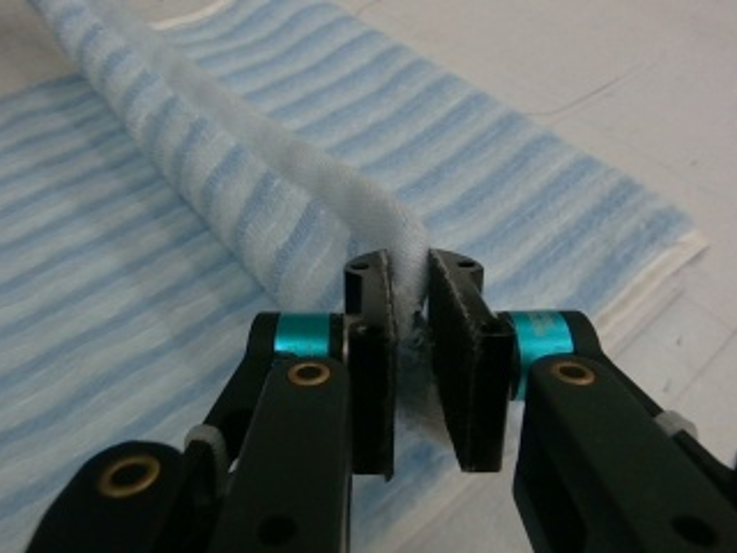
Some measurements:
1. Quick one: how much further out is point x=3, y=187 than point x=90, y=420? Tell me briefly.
How much farther point x=3, y=187 is than point x=90, y=420 from the camera: 2.3 inches.
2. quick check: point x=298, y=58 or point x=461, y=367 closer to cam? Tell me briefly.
Of point x=298, y=58 and point x=461, y=367, nearest the camera position is point x=461, y=367.
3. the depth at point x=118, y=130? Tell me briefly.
Seen from the camera, point x=118, y=130 lies at a depth of 8.6 inches.
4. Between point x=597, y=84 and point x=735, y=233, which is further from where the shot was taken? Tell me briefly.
Comparing point x=735, y=233 with point x=597, y=84, the object at greater depth is point x=597, y=84.
